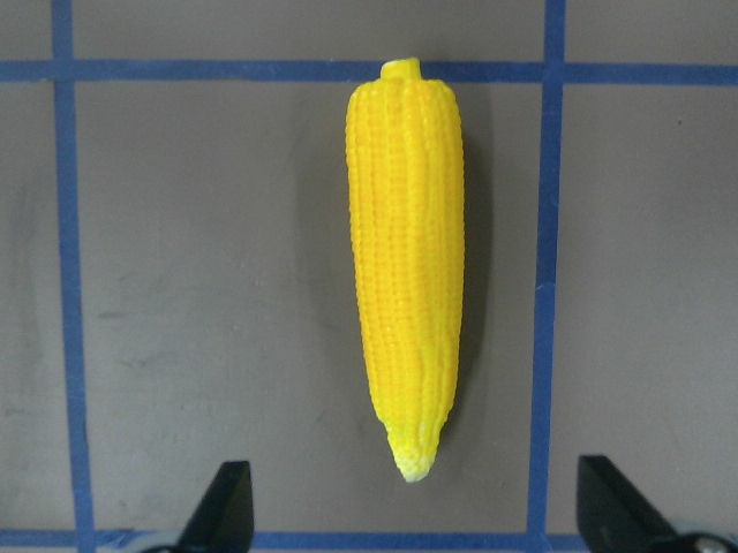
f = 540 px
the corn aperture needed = 46 mm
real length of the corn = 185 mm
